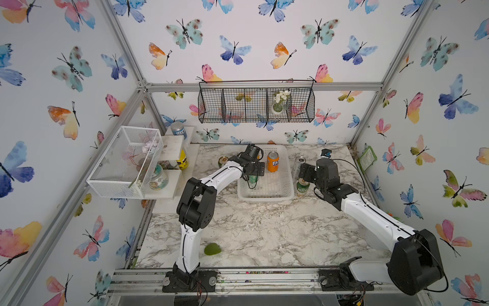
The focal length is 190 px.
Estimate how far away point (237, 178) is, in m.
0.696
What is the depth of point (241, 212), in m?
0.940
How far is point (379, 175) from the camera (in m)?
1.045
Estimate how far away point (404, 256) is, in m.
0.408
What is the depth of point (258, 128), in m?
1.172
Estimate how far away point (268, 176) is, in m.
1.081
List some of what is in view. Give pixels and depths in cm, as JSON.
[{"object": "white flower vase", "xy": [281, 98], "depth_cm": 90.9}, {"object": "white stepped shelf unit", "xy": [187, 144], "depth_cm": 102.1}, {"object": "green lime fruit", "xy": [214, 247], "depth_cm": 82.1}, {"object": "green framed card", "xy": [369, 156], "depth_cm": 110.3}]
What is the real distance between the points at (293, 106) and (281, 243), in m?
0.687
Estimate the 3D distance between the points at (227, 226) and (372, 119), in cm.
98.2
